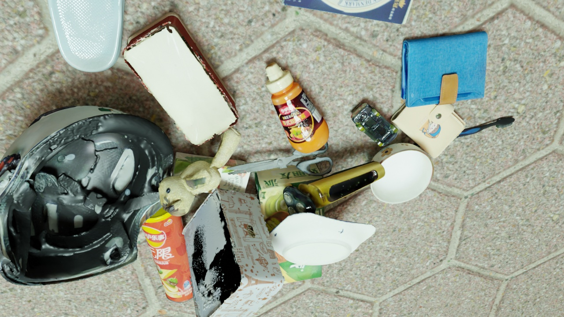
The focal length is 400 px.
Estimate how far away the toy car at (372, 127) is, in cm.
67.3
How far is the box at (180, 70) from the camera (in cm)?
56.3
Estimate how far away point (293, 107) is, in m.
0.588
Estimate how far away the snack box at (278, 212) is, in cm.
74.6
